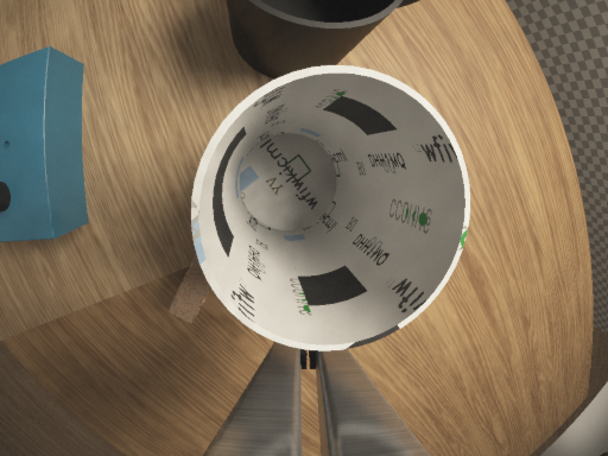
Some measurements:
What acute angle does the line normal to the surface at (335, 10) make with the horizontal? 89 degrees.
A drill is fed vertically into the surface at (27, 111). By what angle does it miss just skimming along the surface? 90 degrees.
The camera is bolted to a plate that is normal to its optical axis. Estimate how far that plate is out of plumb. 74 degrees.
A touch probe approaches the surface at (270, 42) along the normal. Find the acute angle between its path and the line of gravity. 90 degrees.
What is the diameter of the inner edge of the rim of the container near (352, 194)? 0.064 meters.
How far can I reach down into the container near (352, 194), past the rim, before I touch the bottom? 0.109 meters.
